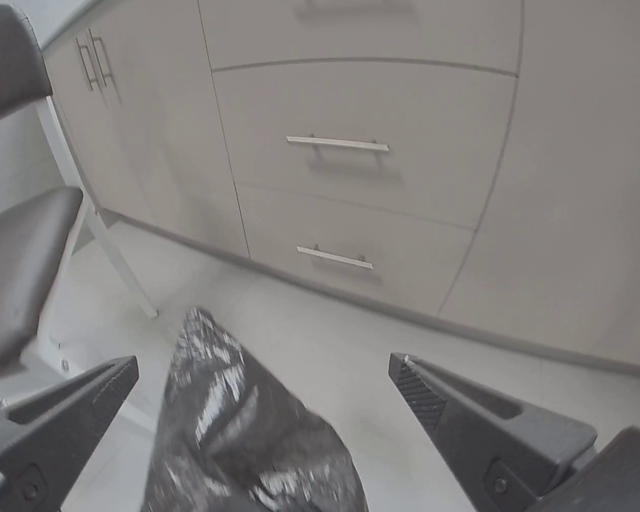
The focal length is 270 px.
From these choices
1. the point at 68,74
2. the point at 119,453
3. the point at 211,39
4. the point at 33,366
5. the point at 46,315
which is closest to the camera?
the point at 33,366

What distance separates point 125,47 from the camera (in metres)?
0.355

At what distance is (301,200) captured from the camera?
1.583 ft

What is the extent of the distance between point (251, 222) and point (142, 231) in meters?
0.666

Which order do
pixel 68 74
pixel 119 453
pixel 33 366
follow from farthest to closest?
1. pixel 68 74
2. pixel 119 453
3. pixel 33 366

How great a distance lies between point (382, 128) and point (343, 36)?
0.434 feet

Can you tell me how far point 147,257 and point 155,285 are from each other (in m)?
0.160

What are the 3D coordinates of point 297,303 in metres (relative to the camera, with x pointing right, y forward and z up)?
(-0.058, 0.712, -0.127)

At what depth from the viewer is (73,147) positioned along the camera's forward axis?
67.3cm

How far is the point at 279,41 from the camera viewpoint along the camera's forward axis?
0.300 m

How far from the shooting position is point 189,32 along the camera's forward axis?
1.027 feet

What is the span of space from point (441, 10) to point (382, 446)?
2.209 ft

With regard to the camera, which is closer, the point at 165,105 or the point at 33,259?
the point at 33,259

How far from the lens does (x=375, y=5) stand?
0.787 feet

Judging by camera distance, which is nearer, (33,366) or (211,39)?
(33,366)

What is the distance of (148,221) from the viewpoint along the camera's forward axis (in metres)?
0.769

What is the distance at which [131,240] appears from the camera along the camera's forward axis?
880 mm

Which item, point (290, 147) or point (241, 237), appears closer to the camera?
point (290, 147)

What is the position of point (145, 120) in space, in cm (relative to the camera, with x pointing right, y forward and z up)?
(-39.2, 47.5, 31.2)

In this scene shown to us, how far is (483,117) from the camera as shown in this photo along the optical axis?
0.955 feet

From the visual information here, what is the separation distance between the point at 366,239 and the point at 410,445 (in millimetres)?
406

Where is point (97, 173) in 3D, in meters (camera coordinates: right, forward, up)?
(-0.790, 0.711, 0.290)

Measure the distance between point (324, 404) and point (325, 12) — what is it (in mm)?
662
